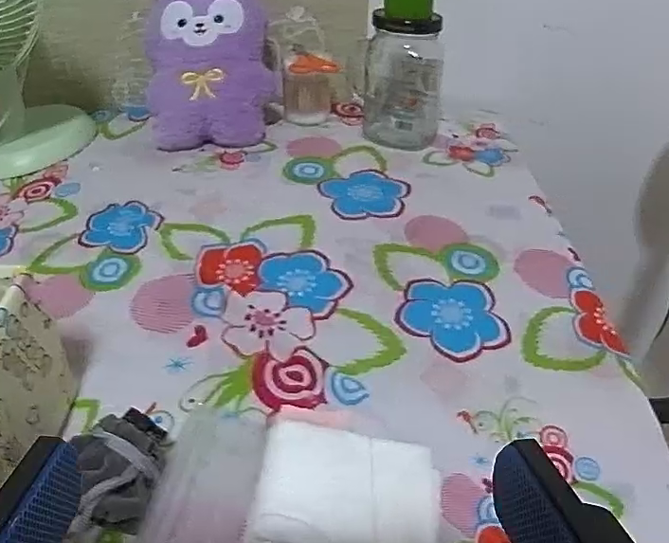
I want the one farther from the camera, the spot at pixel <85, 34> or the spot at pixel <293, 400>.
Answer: The spot at pixel <85, 34> is further.
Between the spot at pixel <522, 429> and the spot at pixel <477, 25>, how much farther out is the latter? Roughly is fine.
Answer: Depth difference is 345 mm.
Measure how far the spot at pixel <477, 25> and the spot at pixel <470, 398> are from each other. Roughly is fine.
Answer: The distance is about 512 mm.
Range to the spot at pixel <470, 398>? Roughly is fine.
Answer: Approximately 342 mm.
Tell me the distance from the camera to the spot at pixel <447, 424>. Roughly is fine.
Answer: I'd say 326 mm.
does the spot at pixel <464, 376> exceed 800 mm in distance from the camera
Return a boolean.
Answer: false
